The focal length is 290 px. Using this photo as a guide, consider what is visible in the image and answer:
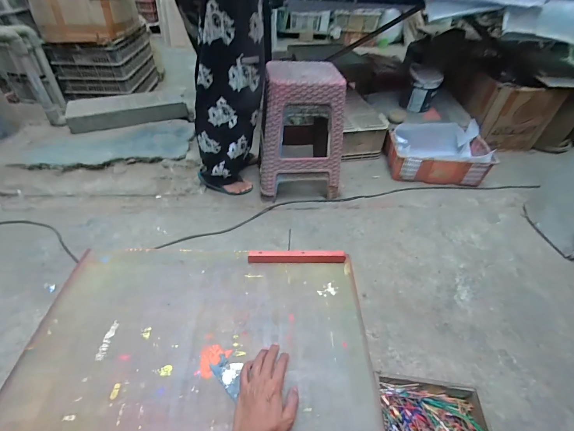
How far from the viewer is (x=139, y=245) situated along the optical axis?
108.0 cm

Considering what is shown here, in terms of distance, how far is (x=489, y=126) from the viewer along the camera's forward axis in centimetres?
158.5

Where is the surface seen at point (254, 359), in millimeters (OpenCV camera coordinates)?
(-57, 251, 513)

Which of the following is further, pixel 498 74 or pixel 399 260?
pixel 498 74

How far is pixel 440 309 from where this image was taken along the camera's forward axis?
3.227 feet

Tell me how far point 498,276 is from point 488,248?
137mm

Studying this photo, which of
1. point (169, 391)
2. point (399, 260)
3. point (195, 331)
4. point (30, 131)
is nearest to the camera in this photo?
point (169, 391)

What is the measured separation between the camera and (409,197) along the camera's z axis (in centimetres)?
138.4

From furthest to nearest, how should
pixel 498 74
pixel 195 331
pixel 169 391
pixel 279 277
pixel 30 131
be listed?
1. pixel 498 74
2. pixel 30 131
3. pixel 279 277
4. pixel 195 331
5. pixel 169 391

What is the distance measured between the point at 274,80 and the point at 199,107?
0.926ft

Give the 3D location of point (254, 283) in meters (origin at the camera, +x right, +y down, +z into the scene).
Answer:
(-0.071, 0.147, 0.639)

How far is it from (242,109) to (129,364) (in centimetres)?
86.3

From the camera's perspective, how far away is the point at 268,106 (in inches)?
43.41

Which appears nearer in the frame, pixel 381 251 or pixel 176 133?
pixel 381 251

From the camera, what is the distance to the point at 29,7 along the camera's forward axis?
1.578 metres

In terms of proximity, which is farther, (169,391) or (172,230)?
(172,230)

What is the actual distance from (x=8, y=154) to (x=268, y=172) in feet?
3.968

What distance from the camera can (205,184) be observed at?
1.347m

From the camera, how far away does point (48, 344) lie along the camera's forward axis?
1.733 feet

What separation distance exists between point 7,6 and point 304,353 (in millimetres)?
2274

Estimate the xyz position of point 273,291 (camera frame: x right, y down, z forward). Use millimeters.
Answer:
(-30, 162, 630)

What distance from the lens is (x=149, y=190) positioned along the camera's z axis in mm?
1297

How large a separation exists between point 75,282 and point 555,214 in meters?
1.645
